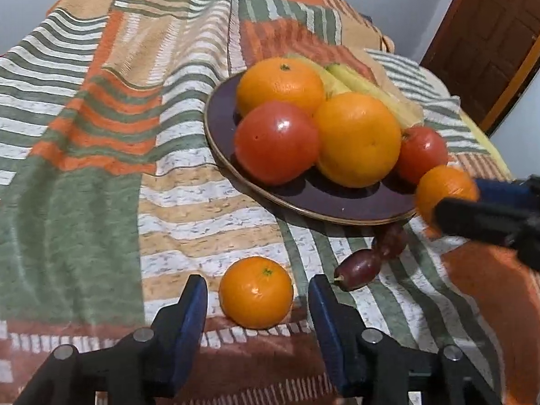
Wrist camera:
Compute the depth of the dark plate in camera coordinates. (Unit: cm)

17.5

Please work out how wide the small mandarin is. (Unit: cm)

3.4

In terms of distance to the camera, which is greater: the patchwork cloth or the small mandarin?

patchwork cloth

